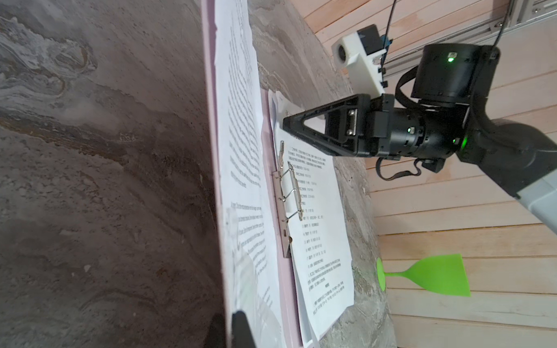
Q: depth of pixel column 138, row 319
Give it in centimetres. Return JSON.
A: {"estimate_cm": 16}
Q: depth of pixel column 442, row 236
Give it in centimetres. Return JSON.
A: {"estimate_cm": 81}
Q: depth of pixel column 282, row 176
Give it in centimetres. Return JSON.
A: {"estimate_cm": 35}
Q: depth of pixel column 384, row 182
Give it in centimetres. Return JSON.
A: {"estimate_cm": 88}
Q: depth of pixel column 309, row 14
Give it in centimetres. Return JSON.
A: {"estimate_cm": 63}
